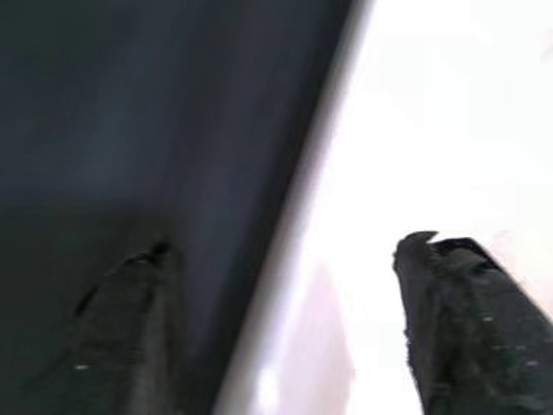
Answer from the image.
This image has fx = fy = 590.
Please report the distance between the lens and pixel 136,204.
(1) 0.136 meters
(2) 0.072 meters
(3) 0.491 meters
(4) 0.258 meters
(1)

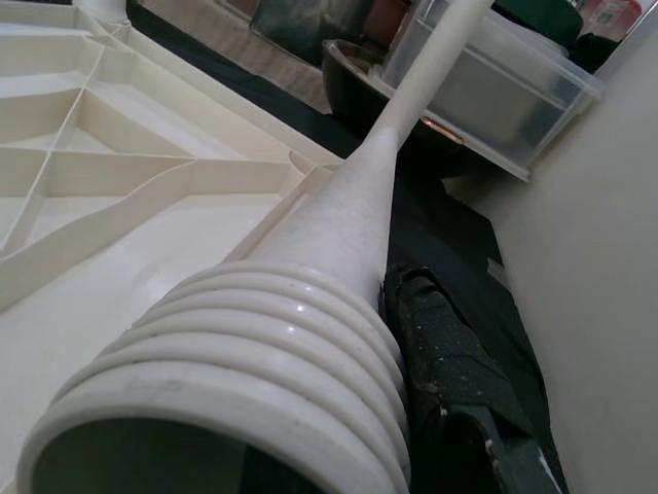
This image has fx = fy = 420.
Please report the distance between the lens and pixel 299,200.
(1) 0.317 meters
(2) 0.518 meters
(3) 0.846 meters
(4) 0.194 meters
(1)

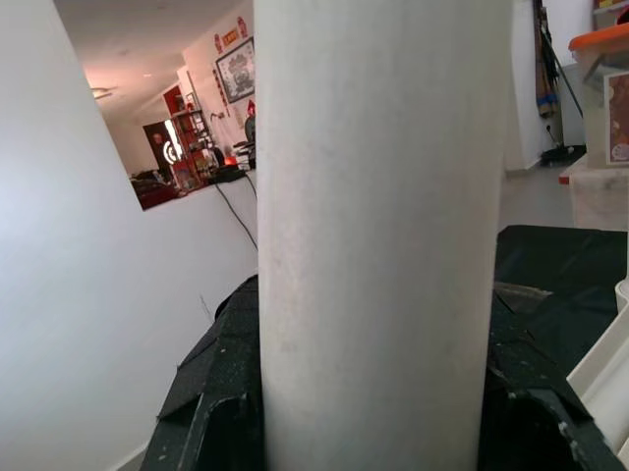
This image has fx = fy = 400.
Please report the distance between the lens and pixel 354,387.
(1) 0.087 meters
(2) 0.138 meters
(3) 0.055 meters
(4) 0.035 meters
(3)

